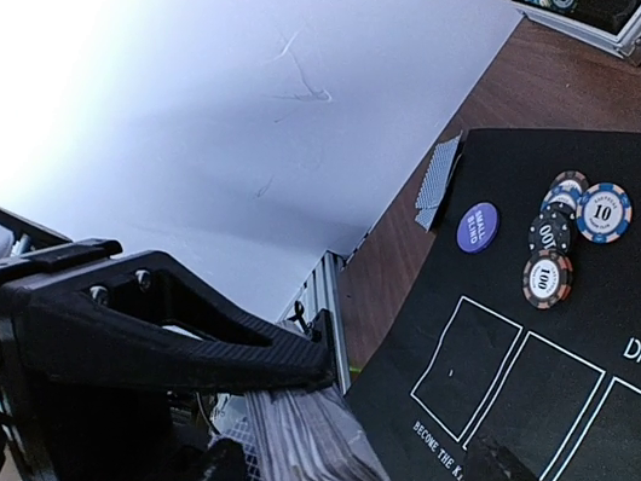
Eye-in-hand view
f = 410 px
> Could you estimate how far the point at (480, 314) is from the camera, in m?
0.296m
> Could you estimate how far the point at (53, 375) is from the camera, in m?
0.083m
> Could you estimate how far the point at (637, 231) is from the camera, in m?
0.193m
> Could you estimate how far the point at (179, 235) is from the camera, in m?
0.639m
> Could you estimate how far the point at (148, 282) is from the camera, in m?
0.124m
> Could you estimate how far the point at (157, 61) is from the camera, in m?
0.477m
